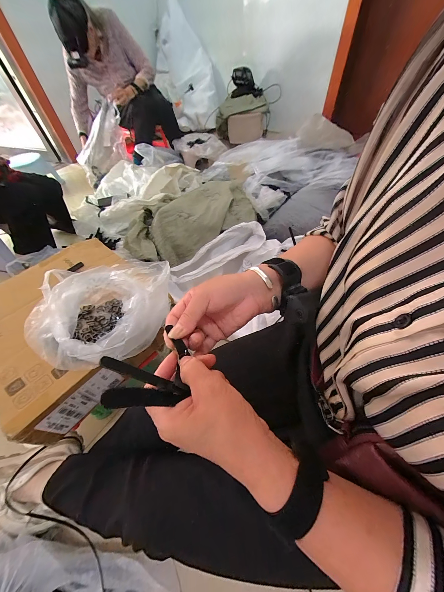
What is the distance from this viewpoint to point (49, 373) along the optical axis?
16.70 inches

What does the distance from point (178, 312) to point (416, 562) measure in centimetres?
26.0

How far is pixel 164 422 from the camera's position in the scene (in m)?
0.177

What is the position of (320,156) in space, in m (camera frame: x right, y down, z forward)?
(0.546, -0.770, 1.210)

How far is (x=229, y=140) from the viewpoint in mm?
1584

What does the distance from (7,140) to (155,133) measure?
3.963 ft

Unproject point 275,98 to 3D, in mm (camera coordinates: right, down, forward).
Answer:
(407, -1491, 1654)

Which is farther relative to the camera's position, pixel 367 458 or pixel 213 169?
pixel 213 169

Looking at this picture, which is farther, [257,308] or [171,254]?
[171,254]

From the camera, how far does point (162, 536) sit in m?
0.295

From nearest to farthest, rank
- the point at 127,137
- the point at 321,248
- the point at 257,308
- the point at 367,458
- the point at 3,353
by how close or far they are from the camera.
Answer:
the point at 367,458, the point at 257,308, the point at 321,248, the point at 3,353, the point at 127,137

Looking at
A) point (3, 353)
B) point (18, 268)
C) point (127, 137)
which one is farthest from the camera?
point (127, 137)

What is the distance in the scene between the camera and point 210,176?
126.6 centimetres

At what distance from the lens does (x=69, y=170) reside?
159.2cm

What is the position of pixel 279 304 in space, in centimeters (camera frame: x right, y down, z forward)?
(7.1, 1.1, 27.3)

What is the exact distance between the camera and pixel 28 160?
1356 millimetres

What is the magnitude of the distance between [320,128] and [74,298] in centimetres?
160.5

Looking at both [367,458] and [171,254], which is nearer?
[367,458]

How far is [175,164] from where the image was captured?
3.328 ft

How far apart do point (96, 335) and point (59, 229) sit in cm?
105.6

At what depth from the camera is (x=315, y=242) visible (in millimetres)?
317

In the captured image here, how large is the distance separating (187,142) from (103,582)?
71.92 inches

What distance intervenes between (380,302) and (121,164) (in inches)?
60.35
